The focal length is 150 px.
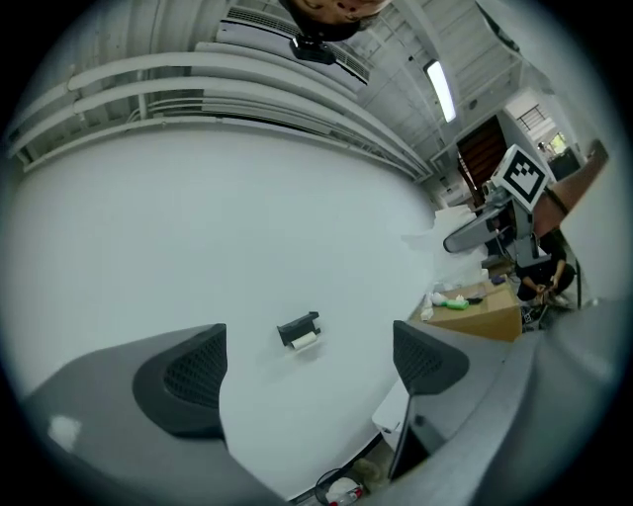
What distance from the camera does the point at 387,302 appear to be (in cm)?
100.0

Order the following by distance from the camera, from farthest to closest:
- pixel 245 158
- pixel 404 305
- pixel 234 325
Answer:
pixel 404 305 > pixel 245 158 > pixel 234 325

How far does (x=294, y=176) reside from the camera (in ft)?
3.32

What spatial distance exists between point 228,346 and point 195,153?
1.08 meters

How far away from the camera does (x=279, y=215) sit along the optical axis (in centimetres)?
82.1

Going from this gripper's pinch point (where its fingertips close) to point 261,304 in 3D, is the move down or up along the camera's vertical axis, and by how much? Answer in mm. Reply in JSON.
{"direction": "down", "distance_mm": 168}

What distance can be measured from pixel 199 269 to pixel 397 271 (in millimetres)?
1389

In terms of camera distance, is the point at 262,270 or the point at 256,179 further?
the point at 256,179

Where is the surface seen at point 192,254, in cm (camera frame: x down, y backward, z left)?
(0.5, -51.9, 52.4)

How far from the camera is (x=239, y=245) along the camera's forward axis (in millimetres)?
648

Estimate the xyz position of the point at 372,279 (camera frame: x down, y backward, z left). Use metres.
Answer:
(0.186, -1.018, -0.394)

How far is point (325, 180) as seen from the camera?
3.910ft

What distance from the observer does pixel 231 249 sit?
2.042ft

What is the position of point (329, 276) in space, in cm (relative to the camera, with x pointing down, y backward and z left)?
(13.2, -84.1, -7.3)

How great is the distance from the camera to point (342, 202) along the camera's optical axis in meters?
1.19

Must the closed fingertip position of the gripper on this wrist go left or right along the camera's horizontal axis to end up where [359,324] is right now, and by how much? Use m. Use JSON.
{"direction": "right", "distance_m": 0.240}

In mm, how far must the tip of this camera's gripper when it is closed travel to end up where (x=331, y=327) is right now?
690

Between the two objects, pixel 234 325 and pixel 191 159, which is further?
pixel 191 159

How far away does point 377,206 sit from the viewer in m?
1.49

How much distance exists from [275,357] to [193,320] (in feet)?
1.16

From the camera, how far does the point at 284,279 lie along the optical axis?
0.70 metres

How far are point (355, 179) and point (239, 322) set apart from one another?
1.62 metres

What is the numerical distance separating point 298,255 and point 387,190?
5.766ft

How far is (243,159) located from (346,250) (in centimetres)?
93.0

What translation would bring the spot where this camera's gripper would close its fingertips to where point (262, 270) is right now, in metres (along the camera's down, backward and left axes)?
(0.025, -0.550, 0.259)

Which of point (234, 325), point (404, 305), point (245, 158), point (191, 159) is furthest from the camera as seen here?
point (404, 305)
